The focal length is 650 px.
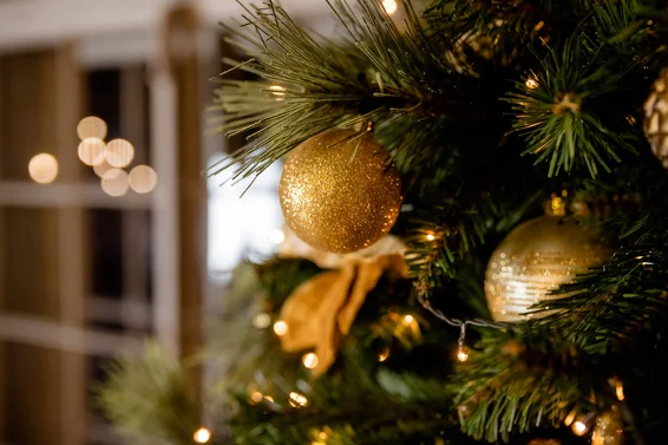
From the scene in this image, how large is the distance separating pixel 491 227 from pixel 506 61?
0.11 meters

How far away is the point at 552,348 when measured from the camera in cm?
24

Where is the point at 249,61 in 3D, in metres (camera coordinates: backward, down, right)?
(-0.40, -0.10, -0.05)

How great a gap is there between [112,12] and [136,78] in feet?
0.64

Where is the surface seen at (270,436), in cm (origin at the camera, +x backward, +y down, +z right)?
(-48, 16, -5)

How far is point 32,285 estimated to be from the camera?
183cm

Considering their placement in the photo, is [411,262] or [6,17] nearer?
[411,262]

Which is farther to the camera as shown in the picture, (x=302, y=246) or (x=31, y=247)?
(x=31, y=247)

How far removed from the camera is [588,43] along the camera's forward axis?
1.11 ft

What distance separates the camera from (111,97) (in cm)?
162

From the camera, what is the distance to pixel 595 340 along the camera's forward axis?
0.33 meters

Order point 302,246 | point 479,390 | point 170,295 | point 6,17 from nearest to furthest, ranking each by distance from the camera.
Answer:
point 479,390 < point 302,246 < point 170,295 < point 6,17

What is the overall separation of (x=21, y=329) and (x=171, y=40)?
1.00m

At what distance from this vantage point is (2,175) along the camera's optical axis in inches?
70.4

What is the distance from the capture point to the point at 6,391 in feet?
5.97

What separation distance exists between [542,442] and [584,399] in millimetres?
129

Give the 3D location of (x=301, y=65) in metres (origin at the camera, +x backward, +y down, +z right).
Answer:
(-0.37, -0.09, -0.02)

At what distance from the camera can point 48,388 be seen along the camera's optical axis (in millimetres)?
1787

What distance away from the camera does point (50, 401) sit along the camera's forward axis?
1791mm

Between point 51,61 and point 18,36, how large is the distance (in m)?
0.10

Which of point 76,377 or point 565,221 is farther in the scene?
point 76,377

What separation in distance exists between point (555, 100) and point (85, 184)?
60.6 inches

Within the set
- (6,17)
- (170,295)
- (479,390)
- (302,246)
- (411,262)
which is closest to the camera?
(479,390)
